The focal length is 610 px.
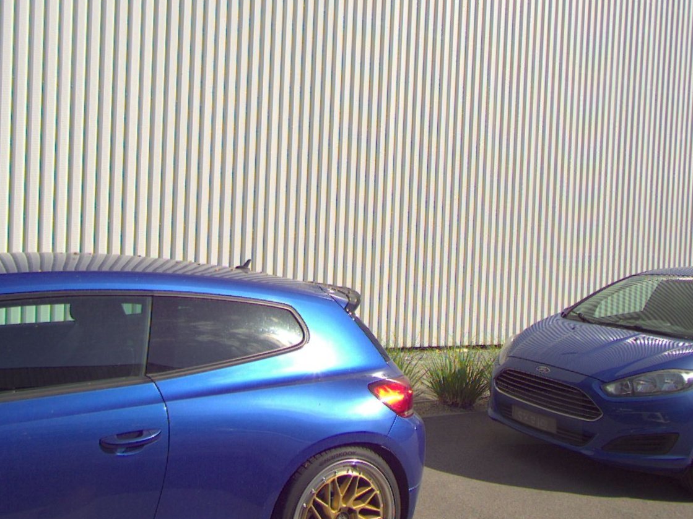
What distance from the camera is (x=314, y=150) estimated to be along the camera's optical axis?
7983mm

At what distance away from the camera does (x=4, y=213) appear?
5963mm

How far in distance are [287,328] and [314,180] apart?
17.7 ft

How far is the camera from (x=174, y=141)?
687 centimetres

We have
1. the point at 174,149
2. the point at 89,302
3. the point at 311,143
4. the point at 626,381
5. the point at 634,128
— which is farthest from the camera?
the point at 634,128

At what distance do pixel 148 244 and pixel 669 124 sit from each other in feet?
32.0

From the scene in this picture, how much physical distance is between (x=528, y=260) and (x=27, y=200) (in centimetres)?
740

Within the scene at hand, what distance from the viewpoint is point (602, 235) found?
36.1ft

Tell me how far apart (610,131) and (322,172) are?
5659 millimetres

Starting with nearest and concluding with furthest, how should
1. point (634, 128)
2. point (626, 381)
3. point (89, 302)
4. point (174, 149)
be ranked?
point (89, 302)
point (626, 381)
point (174, 149)
point (634, 128)

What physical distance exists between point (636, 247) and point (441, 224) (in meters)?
4.37

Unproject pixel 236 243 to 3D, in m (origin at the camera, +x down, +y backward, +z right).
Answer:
(-0.19, -7.37, -1.35)

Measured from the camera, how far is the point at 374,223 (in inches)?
332

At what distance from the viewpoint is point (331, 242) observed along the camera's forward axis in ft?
26.7

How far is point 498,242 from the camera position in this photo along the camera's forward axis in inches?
383

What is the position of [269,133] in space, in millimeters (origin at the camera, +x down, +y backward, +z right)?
(-1532, -7654, -977)

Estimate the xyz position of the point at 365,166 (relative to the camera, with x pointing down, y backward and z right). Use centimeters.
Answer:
(-121, -839, 23)

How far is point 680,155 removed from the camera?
12.1m

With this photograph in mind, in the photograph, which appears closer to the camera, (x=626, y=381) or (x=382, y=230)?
(x=626, y=381)

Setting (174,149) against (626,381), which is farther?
(174,149)

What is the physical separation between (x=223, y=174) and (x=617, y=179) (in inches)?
286

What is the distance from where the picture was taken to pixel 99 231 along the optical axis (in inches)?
255

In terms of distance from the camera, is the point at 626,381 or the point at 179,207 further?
the point at 179,207
